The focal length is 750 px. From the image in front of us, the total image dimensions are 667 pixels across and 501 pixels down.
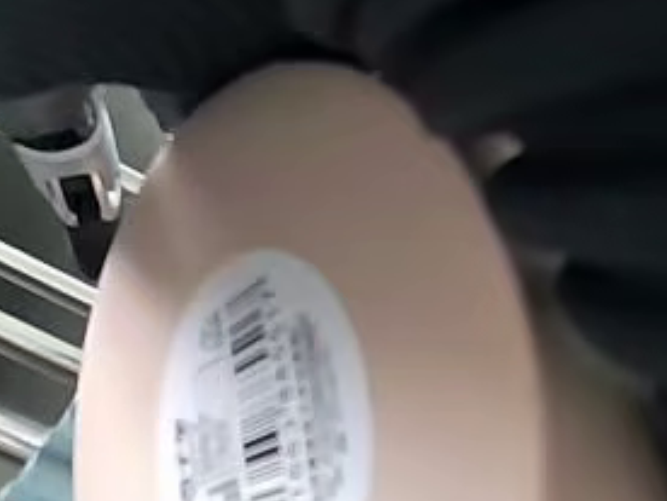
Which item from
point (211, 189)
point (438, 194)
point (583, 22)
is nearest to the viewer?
point (583, 22)

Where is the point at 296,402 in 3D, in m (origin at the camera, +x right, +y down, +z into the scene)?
(-0.005, 0.018, 0.087)

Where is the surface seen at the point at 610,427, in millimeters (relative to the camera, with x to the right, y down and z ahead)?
(26, 17, 69)

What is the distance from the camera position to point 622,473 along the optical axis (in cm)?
6.9

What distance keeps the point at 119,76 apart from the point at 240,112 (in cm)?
1.6

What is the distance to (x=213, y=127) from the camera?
108 mm

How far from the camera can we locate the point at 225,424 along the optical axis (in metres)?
0.10

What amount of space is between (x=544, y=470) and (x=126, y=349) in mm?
73

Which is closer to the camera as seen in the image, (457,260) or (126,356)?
(457,260)

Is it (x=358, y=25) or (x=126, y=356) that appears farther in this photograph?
(x=126, y=356)

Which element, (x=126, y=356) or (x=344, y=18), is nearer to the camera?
(x=344, y=18)

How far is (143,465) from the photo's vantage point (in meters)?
0.11

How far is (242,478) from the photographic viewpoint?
3.61 inches

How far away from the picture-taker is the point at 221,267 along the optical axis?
0.10 m

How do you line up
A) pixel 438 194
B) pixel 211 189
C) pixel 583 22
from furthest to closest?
pixel 211 189 → pixel 438 194 → pixel 583 22

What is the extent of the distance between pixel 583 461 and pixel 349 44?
0.151ft

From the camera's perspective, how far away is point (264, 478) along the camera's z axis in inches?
3.50

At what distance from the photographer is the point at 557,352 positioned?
68 mm

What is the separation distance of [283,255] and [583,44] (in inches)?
1.84

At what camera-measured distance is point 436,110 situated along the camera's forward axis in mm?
72

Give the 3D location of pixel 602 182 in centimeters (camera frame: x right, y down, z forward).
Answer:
(2.2, -0.5, 6.2)

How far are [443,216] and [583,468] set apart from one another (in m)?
0.03

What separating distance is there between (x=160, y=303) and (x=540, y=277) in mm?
60
